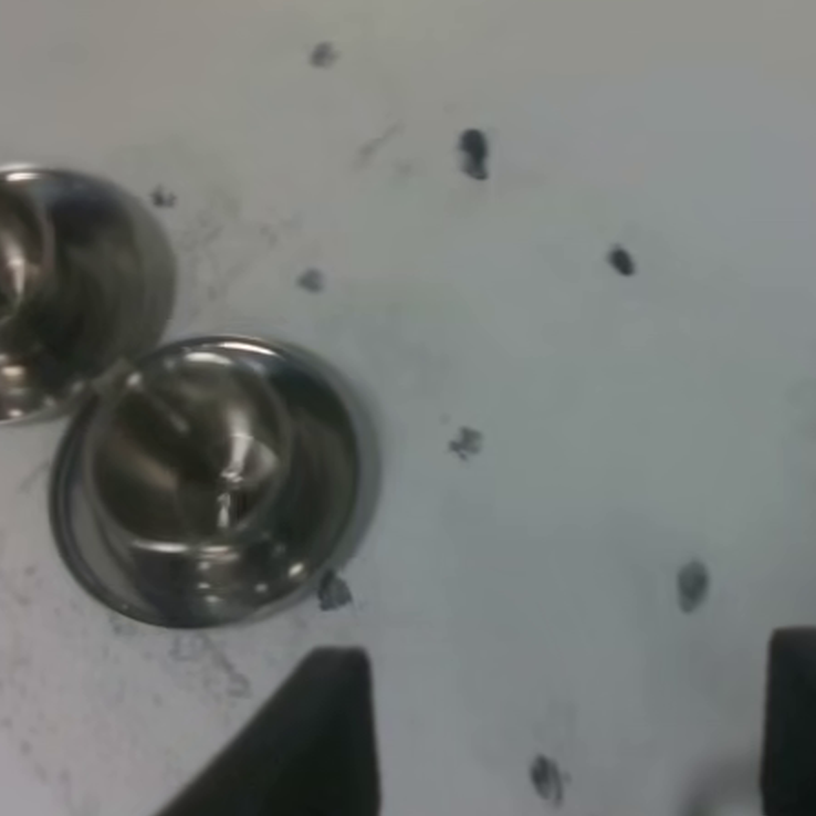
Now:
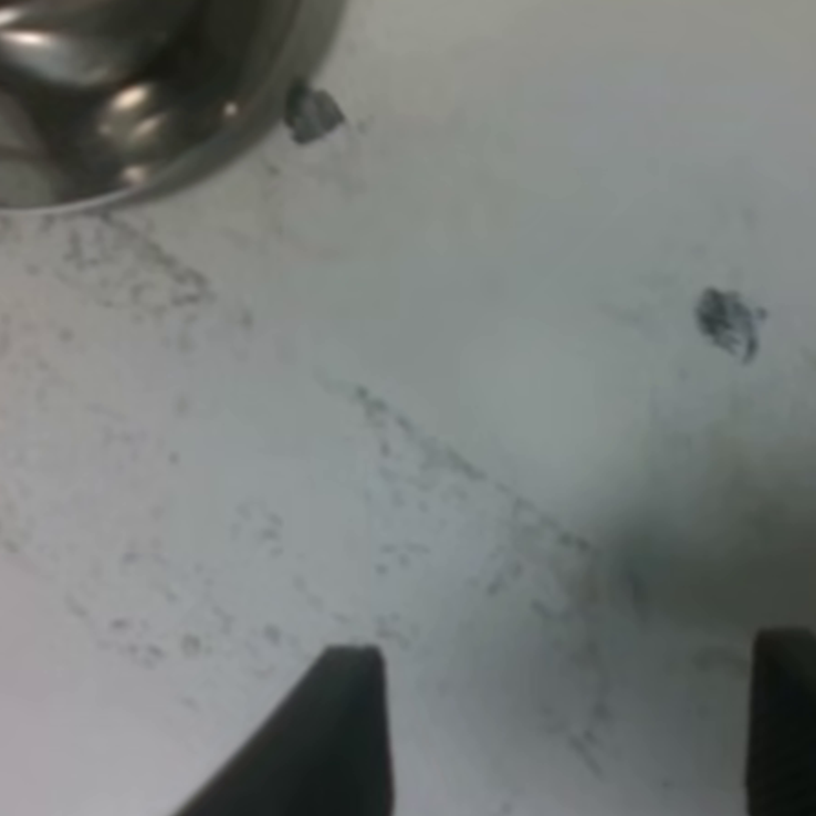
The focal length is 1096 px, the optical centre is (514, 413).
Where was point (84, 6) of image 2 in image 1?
[224, 542]
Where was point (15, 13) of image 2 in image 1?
[183, 548]
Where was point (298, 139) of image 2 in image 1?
[322, 607]
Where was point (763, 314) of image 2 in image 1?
[567, 773]
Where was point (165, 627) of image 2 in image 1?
out of view
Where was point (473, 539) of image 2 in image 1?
out of view
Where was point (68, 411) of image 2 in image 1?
[148, 750]
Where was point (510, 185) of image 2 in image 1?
[438, 661]
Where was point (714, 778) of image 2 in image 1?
out of view
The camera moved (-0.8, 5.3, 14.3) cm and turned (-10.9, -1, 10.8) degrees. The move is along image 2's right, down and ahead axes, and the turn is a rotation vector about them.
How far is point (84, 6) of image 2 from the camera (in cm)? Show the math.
Match in image 1: (224, 542)
Lens distortion: small
With the camera's turn undone = (224, 542) rotated by (10.9, 1, -10.8) degrees = (256, 384)
Parallax in y = 384 − 6 = 378 px
Pixels from centre = 384 − 413 = -29 px
Depth = (focal length × move down − pixels from centre × move ahead) / parallax = (1096 × 5.3 − (-29) × 14.3) / 378 = (5808.8 − (-414.7)) / 378 = 6223.5 / 378 = 16.5 cm
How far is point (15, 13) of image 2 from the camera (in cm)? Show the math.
Match in image 1: (183, 548)
Lens distortion: small
With the camera's turn undone = (183, 548) rotated by (10.9, 1, -10.8) degrees = (218, 397)
Parallax in y = 397 − 13 = 384 px
Pixels from centre = 397 − 413 = -16 px
Depth = (focal length × move down − pixels from centre × move ahead) / parallax = (1096 × 5.3 − (-16) × 14.3) / 384 = (5808.8 − (-228.8)) / 384 = 6037.6 / 384 = 15.7 cm
